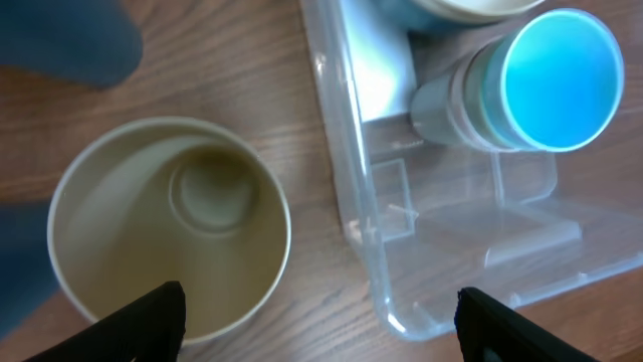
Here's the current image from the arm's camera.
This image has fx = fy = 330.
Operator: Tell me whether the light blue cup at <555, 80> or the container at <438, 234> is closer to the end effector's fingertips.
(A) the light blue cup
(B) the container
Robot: A
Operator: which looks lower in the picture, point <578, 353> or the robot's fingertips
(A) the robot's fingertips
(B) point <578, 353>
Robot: B
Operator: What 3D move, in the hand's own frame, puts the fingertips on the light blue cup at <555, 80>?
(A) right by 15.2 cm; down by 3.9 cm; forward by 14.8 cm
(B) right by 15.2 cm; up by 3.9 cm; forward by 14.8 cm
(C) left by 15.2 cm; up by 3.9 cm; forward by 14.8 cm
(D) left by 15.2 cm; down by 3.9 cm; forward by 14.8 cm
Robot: B
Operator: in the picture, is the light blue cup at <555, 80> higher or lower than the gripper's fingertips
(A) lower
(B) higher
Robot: B
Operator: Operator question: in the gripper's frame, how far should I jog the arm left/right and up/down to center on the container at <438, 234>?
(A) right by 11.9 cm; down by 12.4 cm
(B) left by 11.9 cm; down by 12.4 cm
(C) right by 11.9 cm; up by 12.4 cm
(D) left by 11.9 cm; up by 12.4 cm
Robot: A
